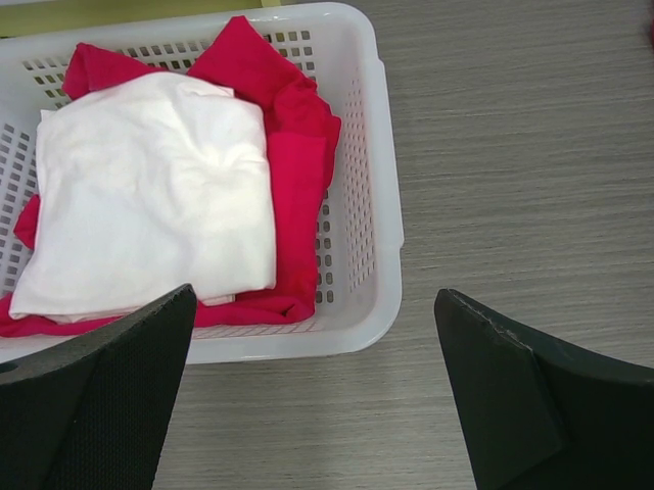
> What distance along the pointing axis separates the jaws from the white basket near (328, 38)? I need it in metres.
About 0.251 metres
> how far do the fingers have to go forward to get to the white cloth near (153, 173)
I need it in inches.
About 6.5 inches
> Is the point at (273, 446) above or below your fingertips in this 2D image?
Below
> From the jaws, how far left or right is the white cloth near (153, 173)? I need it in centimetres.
Left: 13.2 centimetres
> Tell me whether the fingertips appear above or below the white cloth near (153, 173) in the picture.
Below
